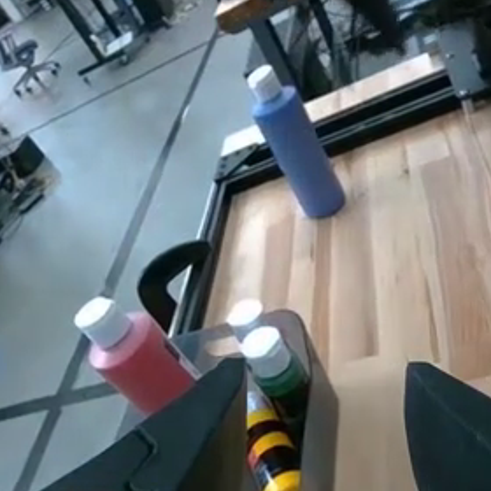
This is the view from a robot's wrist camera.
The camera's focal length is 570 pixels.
(1) How far should the jaws open to grab the blue bottle located at (283, 120)? Tell me briefly.
Solution: Looks like 4.8 centimeters.
(2) Check the length of the blue bottle located at (283, 120). Tell me briefly.
Solution: Around 16.8 centimeters, longest side.
(3) please estimate depth for the blue bottle located at (283, 120)
Tell me briefly.
Solution: Approximately 55.3 centimeters.
